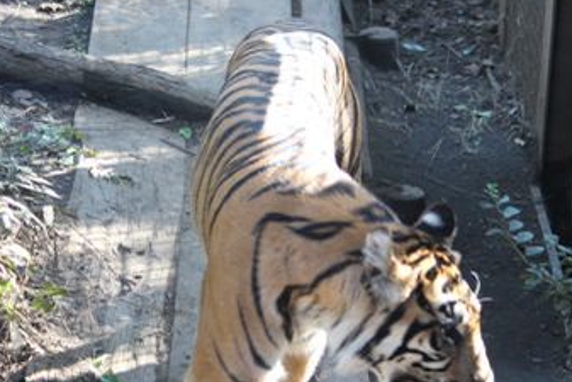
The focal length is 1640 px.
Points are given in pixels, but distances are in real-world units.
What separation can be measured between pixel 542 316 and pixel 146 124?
179 cm

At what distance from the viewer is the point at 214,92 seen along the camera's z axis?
22.6 ft

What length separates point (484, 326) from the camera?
6330mm

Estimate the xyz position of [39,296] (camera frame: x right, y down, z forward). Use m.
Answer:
(-0.82, 0.35, 5.41)

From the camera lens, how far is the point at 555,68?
23.6 ft

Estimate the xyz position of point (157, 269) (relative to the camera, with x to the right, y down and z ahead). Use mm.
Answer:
(-455, 275, 5763)

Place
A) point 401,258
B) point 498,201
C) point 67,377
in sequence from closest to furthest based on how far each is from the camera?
point 401,258, point 67,377, point 498,201

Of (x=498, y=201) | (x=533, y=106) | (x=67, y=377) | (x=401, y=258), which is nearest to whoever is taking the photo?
(x=401, y=258)

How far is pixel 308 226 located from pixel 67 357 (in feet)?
4.92

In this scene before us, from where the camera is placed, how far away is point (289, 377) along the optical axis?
4.37 metres

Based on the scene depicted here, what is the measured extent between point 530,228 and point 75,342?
2460 millimetres

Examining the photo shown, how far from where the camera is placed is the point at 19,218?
5703mm

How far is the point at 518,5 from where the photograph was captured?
8.35m

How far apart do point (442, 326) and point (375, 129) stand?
3.92m

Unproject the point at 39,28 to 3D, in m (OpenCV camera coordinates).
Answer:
(-1.16, -0.77, 7.72)

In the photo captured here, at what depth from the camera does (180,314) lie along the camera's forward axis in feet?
17.8

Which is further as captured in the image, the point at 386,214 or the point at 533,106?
the point at 533,106

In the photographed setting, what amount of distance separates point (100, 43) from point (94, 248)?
183cm

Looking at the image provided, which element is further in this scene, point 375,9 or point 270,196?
point 375,9

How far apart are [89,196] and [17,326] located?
981 millimetres

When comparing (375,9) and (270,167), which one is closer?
(270,167)

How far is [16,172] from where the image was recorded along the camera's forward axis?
5.97 m

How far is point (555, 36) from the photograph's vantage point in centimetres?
712
